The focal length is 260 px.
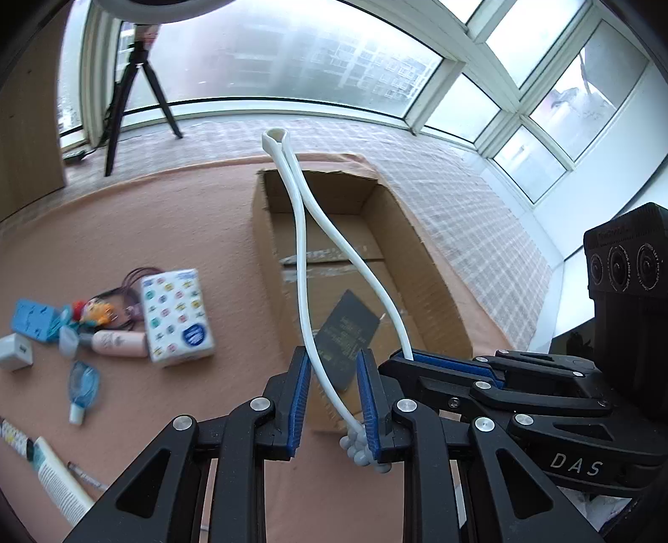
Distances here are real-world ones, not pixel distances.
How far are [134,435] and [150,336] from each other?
0.08m

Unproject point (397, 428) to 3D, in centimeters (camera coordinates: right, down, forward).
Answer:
(1.9, 4.7, 6.6)

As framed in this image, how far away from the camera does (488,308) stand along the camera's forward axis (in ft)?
1.26

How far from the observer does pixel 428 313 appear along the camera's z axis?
0.919 feet

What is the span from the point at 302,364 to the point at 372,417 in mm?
39

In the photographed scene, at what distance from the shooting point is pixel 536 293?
1.727ft

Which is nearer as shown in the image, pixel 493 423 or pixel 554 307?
pixel 493 423

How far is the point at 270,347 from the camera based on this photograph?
0.21 m

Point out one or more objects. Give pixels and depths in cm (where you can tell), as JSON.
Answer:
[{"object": "white tube", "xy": [59, 479]}, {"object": "tripod", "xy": [123, 95]}, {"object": "white charger", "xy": [12, 350]}, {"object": "cardboard box", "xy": [439, 285], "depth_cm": 27.1}, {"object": "small blue bottle", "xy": [82, 386]}, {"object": "star-print tissue pack", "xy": [175, 310], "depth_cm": 17.1}]

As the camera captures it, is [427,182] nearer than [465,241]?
No

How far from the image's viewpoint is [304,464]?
165mm

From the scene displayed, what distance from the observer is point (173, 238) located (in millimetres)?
232

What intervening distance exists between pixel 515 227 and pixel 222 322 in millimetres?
904

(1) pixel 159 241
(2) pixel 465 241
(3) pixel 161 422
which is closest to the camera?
(3) pixel 161 422

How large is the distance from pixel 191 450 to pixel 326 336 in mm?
189

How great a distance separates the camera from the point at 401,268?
1.037ft

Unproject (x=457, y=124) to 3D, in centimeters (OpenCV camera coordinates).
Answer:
(45.8, -55.9, 77.9)

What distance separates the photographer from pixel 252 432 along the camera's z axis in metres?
0.06
